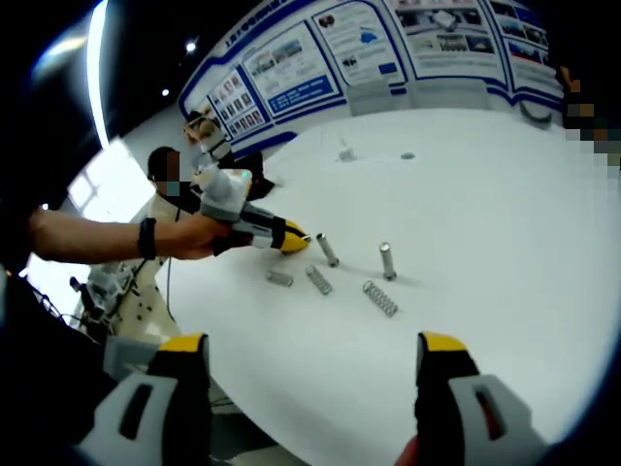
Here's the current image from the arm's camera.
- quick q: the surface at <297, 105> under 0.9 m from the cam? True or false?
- false
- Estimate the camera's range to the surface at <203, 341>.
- around 0.09 m
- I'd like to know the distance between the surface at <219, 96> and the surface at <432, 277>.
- around 3.75 m
